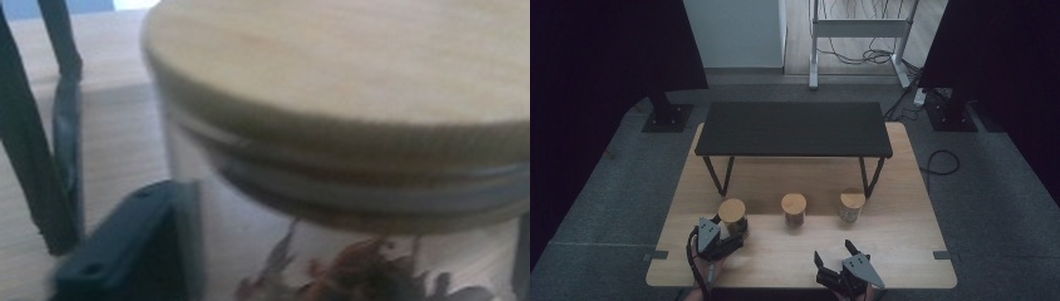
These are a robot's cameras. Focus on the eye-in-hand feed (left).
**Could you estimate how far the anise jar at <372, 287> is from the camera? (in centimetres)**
Its depth is about 6.3 cm.

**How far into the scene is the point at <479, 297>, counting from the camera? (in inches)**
The camera is 2.6 in from the point at <479, 297>.

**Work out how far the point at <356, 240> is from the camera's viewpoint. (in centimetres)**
About 6.0 cm.

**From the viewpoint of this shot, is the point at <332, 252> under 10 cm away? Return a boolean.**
true

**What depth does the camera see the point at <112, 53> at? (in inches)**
Maybe 18.2 in.

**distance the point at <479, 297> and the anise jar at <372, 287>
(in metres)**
It's about 0.015 m.

